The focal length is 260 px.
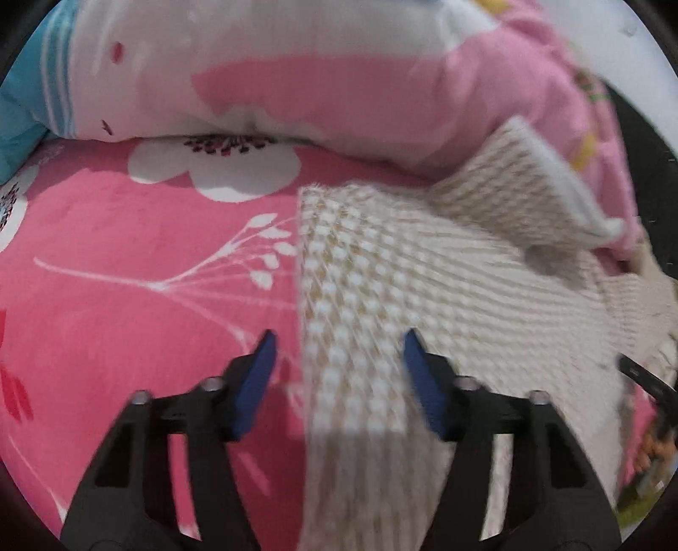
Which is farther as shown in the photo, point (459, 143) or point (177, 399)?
point (459, 143)

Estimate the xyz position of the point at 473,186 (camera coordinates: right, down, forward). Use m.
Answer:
(0.111, -0.070, 0.190)

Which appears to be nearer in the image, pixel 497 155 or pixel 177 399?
pixel 177 399

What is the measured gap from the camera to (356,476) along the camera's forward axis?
10.0cm

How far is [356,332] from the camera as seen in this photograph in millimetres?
139

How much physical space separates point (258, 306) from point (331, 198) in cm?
8.9

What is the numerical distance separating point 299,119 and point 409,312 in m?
0.168

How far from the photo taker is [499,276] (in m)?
0.193

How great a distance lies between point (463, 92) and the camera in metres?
0.138

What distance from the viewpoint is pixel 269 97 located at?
0.158 meters

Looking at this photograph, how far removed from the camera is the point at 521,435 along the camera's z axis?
0.054 meters

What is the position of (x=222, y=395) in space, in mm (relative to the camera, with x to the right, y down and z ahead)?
(-38, 40, 71)

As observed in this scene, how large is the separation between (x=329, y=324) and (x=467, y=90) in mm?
185

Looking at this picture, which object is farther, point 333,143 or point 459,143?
point 333,143

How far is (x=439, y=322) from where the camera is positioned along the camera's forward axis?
0.156m

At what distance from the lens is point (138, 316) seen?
0.133m

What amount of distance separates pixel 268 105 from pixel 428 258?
16.9 cm

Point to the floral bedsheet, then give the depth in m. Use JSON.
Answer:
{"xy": [127, 254], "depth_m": 0.154}
